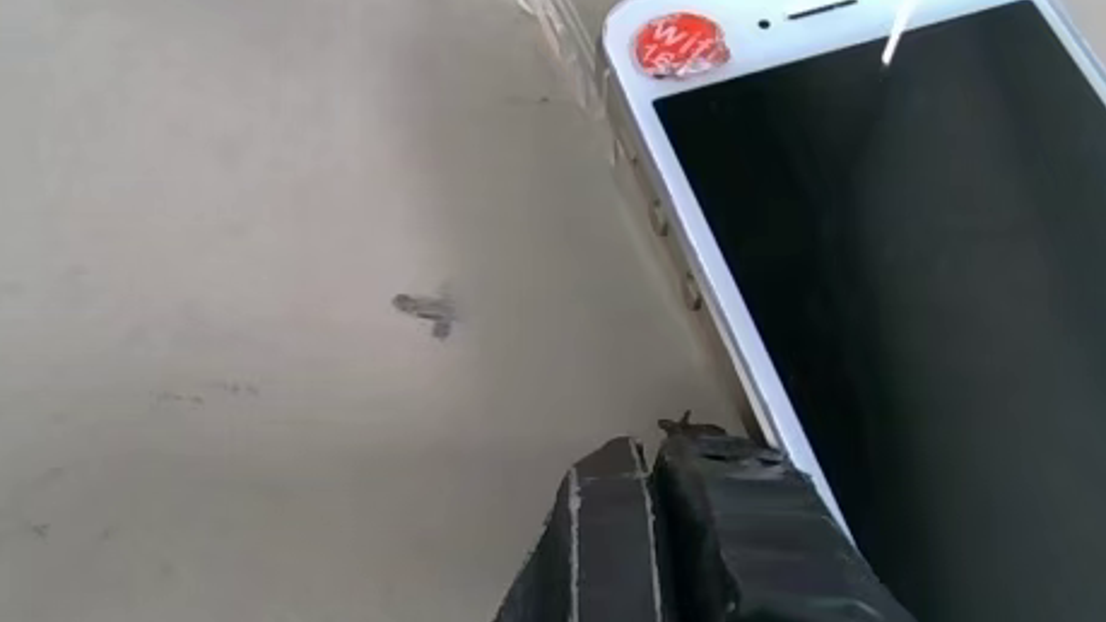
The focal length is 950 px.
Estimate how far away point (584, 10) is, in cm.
13.0
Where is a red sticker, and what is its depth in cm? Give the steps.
Position in the image: (680, 42)
Endpoints: (634, 56), (720, 34)
Apparent span = √((720 − 634)² + (56 − 34)²) = 89 px
Actual span ≈ 1.1 cm
Depth = focal length × actual span ÷ apparent span = 950 × 1.1 ÷ 89 = 11.7 cm
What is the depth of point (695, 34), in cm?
11.4
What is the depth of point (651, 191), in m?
0.111
